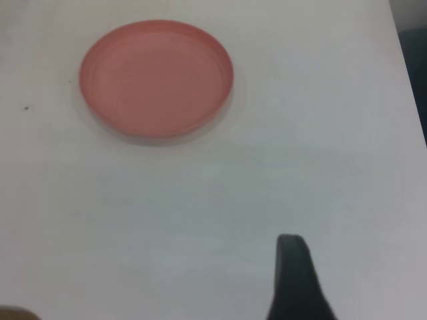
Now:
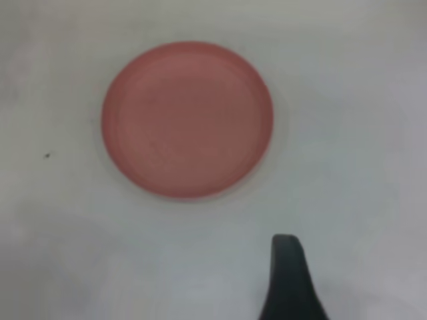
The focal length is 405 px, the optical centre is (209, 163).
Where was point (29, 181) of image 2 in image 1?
[8, 127]
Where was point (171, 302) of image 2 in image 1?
[139, 224]
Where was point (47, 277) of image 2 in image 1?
[18, 204]
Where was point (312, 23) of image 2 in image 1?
[264, 20]
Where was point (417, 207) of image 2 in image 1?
[356, 150]
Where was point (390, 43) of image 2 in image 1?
[328, 35]
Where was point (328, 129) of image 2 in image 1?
[280, 93]
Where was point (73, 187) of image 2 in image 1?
[49, 132]
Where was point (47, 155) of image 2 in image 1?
[26, 108]
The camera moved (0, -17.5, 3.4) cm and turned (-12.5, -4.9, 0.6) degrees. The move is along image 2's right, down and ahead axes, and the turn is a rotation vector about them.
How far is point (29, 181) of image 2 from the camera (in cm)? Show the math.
Same point in image 1: (8, 127)
Lens distortion: small
Without the rotation = (8, 127) rotated by (12.5, 4.9, -0.6) degrees = (41, 40)
Disparity in y = 40 - 181 = -141 px
Pixels from centre = 40 - 163 = -123 px
Depth = (focal length × move down - pixels from centre × move ahead) / disparity = (405 × (-17.5) - (-123) × 3.4) / (-141) = (-7087.5 - (-418.2)) / (-141) = -6669.3 / (-141) = 47.3 cm
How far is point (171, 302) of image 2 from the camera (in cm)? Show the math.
Same point in image 1: (139, 224)
Lens distortion: small
Without the rotation = (139, 224) rotated by (12.5, 4.9, -0.6) degrees = (175, 135)
Disparity in y = 135 - 302 = -167 px
Pixels from centre = 135 - 163 = -28 px
Depth = (focal length × move down - pixels from centre × move ahead) / disparity = (405 × (-17.5) - (-28) × 3.4) / (-167) = (-7087.5 - (-95.2)) / (-167) = -6992.3 / (-167) = 41.9 cm
